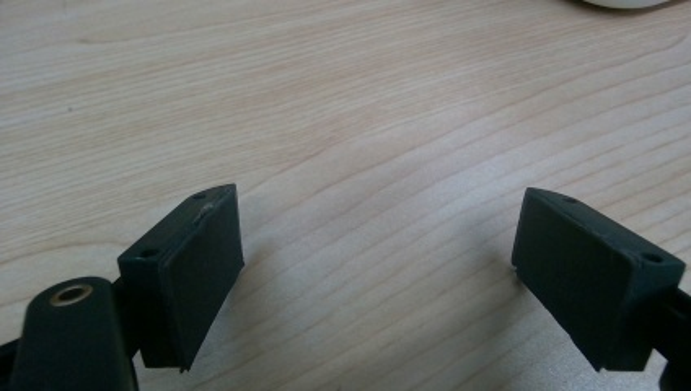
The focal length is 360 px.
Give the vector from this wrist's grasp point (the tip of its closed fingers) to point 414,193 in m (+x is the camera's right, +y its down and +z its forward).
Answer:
(0.013, -0.008, 0.002)

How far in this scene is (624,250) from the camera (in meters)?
0.06

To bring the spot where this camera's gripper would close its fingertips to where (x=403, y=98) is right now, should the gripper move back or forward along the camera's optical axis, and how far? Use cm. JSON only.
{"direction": "forward", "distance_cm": 2.1}

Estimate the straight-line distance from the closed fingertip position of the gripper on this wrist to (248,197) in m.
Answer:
0.04

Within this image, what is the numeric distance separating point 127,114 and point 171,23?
54mm

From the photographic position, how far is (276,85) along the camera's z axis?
0.457ft

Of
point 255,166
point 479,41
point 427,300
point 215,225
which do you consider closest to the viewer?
point 215,225

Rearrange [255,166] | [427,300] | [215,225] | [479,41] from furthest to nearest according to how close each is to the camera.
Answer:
[479,41], [255,166], [427,300], [215,225]

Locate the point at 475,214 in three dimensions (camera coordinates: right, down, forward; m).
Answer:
(0.041, 0.006, 0.112)

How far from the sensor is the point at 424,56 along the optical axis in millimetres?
145

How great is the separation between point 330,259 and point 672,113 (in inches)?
5.35

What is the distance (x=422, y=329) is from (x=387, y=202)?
1.55 inches

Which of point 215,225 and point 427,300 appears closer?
point 215,225

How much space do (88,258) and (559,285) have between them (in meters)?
0.13

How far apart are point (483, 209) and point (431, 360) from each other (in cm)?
4.9

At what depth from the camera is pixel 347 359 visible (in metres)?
0.09

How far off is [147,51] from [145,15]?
0.083ft

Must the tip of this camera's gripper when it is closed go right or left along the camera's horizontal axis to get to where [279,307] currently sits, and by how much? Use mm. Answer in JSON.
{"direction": "left", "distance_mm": 28}

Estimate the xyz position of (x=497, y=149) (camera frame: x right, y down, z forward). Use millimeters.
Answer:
(53, -16, 123)

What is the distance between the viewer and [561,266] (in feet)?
0.24

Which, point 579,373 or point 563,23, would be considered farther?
point 563,23

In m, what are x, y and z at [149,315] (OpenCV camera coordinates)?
(-0.035, 0.021, 0.062)

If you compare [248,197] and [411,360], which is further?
[248,197]

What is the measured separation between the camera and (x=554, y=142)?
0.12 meters

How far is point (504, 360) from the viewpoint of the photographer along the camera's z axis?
3.66 inches

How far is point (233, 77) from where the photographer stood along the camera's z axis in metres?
0.14

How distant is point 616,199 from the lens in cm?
11.3
